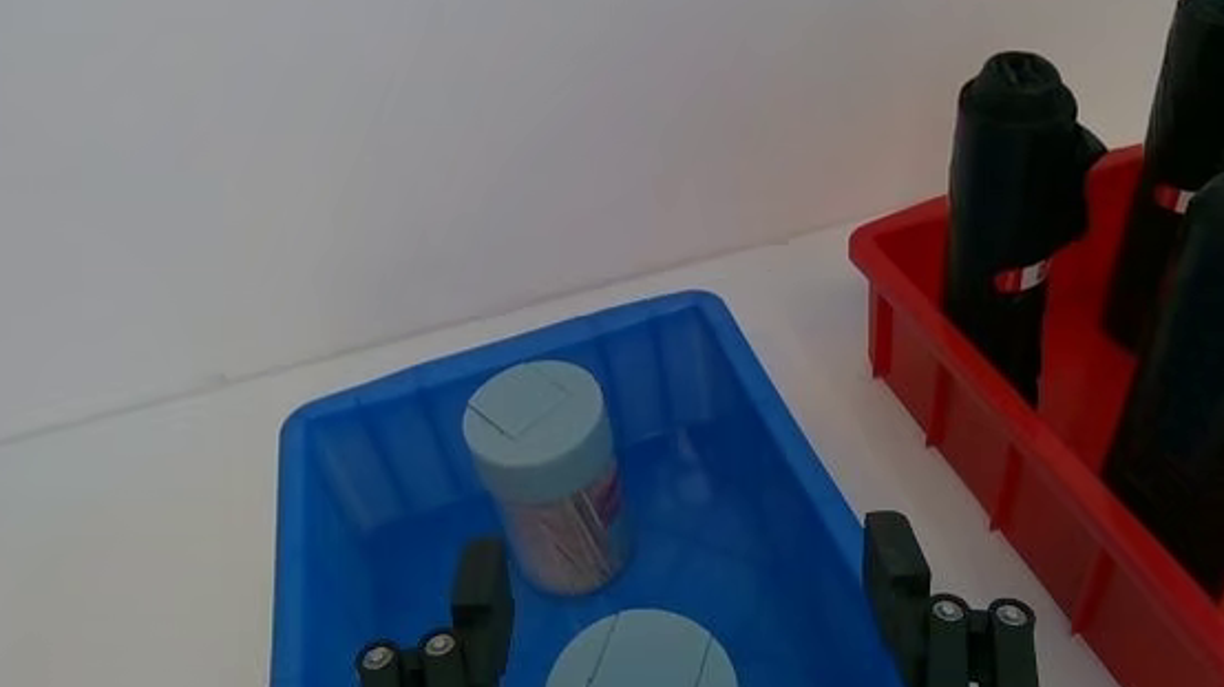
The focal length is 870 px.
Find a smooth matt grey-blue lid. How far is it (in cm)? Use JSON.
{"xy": [537, 429], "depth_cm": 28.9}
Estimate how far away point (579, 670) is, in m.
0.219
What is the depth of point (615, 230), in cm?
47.2
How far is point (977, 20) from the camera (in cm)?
46.1
